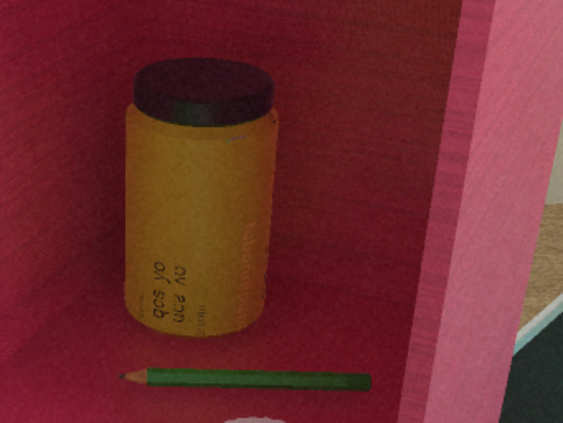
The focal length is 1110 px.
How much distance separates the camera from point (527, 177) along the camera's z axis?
0.505 m

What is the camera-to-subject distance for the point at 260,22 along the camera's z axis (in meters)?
0.642

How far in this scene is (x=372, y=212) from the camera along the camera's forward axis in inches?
26.02

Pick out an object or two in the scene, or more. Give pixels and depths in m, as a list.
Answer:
- jar (198, 195): 0.579 m
- pencil (251, 379): 0.576 m

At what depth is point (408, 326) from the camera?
0.654m

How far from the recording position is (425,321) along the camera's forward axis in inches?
14.03

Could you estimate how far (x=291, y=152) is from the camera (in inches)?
26.18

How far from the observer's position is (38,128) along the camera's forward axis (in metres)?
0.572
